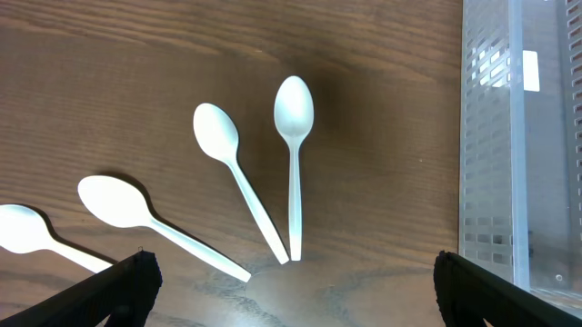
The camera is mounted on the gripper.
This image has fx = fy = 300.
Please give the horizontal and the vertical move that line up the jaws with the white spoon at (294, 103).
Right by 0.1 cm, up by 0.1 cm.
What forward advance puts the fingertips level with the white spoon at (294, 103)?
20.5 cm.
